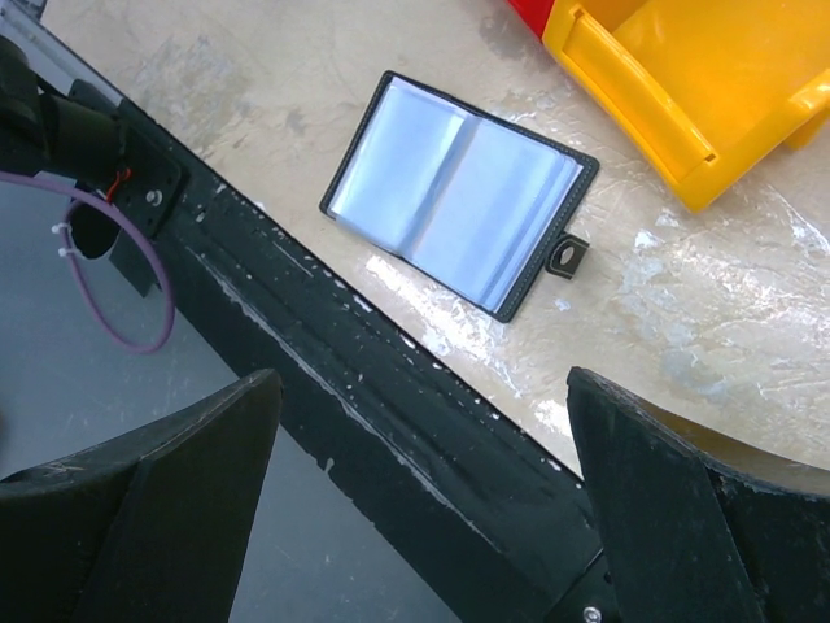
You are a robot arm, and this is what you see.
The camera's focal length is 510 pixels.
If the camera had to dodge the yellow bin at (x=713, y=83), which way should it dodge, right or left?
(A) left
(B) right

A

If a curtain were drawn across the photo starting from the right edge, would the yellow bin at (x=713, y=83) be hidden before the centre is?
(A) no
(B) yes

B

